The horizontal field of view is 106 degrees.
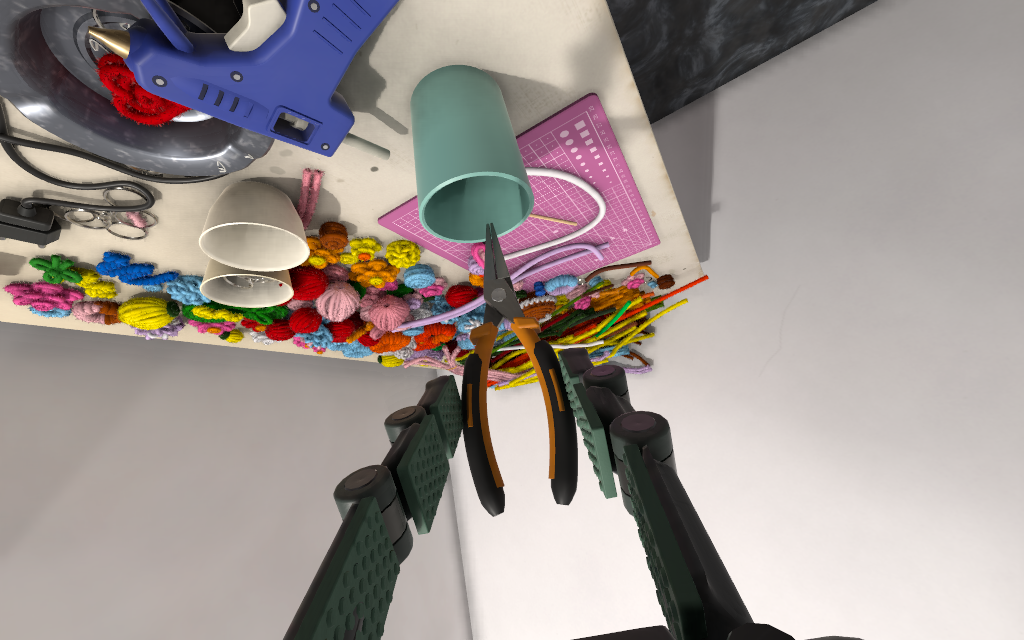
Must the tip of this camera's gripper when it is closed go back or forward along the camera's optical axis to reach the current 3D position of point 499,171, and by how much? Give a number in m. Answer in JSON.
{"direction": "forward", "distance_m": 0.047}

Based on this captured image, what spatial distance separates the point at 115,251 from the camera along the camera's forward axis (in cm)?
33.9

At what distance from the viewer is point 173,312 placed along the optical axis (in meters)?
0.414

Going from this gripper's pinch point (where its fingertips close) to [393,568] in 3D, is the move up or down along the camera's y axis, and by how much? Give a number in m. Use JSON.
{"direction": "down", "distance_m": 0.030}

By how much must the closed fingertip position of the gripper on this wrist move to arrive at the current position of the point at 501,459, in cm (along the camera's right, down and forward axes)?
(-2.4, 29.4, 75.8)

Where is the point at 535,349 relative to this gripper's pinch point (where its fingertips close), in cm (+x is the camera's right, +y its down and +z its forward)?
(1.2, -2.2, 2.5)

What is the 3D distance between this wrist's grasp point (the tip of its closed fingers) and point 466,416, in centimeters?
2.7

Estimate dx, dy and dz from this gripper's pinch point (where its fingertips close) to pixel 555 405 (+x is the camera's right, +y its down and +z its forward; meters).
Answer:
(0.021, 0.002, 0.012)

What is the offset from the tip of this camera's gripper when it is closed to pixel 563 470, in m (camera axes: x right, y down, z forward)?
(0.023, 0.027, -0.001)

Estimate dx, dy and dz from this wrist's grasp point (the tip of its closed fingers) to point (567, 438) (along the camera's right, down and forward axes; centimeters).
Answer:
(2.5, 1.5, 0.4)

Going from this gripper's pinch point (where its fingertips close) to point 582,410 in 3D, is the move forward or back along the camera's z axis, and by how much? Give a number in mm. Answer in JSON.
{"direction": "back", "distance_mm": 41}

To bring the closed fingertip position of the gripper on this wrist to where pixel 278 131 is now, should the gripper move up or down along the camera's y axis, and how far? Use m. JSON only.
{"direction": "up", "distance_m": 0.135}

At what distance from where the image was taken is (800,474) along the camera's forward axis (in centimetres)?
63.8

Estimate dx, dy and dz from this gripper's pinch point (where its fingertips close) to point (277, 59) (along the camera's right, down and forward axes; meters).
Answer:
(-0.105, -0.154, 0.010)

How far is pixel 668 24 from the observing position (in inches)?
26.26

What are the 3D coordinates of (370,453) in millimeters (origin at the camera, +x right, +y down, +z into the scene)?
(-294, 278, 812)

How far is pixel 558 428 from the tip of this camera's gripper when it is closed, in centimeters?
2.5

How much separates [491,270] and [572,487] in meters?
0.117
